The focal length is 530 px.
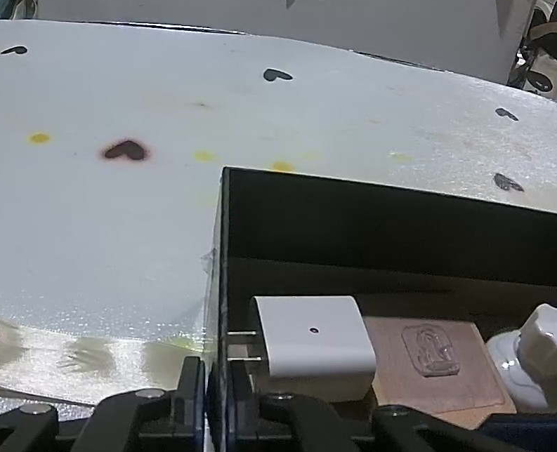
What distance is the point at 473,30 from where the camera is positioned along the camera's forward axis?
1128 mm

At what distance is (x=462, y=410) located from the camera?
0.190 meters

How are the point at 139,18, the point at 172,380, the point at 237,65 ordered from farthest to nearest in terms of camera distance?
the point at 139,18 → the point at 237,65 → the point at 172,380

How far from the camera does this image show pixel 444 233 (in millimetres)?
227

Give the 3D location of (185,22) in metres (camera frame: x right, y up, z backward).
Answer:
(-0.197, 0.451, -1.086)

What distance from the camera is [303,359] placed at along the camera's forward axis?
0.183m

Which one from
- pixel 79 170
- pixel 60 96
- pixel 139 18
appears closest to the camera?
pixel 79 170

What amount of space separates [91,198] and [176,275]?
77mm

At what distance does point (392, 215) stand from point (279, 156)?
15.1 centimetres

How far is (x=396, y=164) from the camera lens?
37.8 cm

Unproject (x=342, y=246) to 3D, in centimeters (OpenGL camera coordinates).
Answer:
(2.8, -0.9, -22.5)

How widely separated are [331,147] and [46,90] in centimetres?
22.7

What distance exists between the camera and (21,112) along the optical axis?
34.5 cm

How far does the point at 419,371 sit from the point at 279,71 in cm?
34.9

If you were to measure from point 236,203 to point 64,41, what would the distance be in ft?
1.227

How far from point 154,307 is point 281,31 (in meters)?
1.008

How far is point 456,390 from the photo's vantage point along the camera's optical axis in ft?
0.650

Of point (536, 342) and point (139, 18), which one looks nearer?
point (536, 342)

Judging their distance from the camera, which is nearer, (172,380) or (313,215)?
(172,380)

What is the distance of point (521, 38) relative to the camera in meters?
1.139

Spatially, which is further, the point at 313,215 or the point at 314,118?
the point at 314,118

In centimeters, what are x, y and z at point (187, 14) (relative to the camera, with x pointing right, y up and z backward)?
(-19.1, 46.8, -107.7)

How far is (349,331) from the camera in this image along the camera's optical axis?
0.647ft
